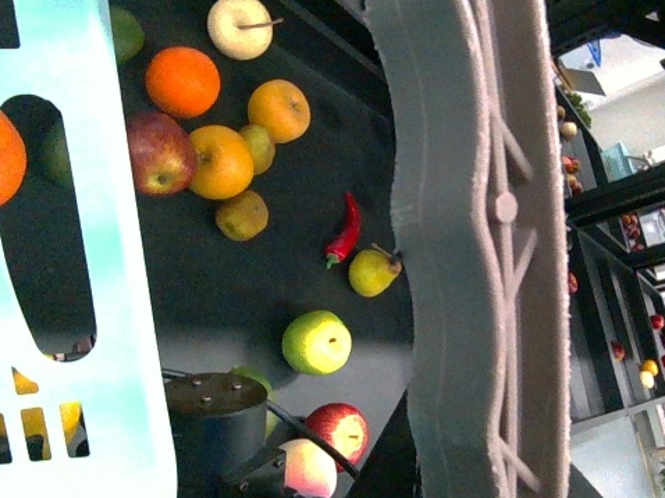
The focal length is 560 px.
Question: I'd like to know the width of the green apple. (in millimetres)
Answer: 79mm.

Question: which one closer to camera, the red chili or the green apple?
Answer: The green apple.

